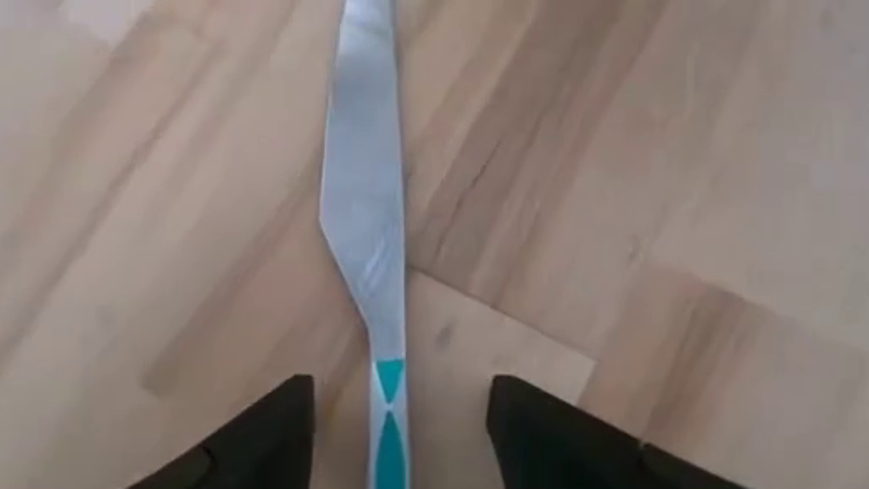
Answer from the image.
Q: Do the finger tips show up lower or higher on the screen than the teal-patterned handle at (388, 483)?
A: Higher.
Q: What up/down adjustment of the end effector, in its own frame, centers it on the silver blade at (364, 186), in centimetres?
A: 4.1 cm up.
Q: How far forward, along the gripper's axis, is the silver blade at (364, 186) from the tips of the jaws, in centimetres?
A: 1.6 cm.
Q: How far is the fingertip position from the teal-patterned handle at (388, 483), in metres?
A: 0.017 m.
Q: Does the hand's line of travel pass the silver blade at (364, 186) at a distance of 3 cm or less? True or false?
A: False.
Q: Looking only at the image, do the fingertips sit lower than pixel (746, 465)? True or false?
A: False.
